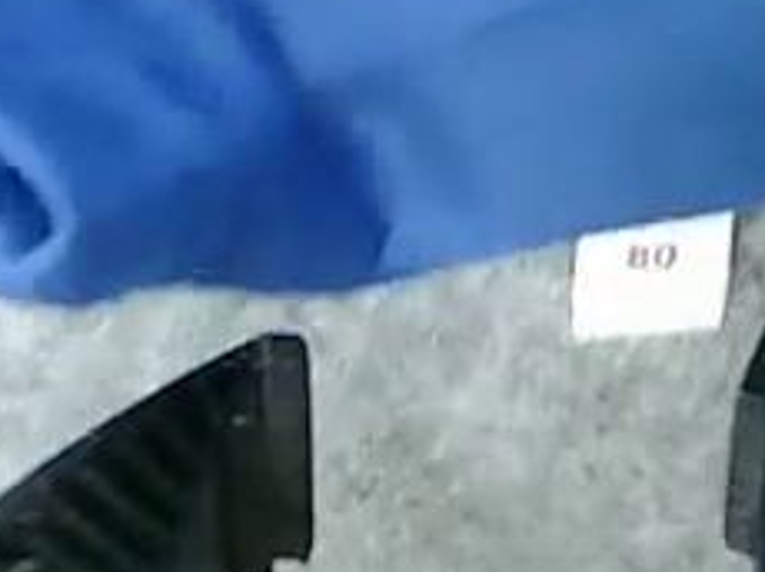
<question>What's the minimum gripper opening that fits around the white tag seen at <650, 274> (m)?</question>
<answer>0.015</answer>
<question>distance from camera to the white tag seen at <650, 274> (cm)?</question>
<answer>14.8</answer>
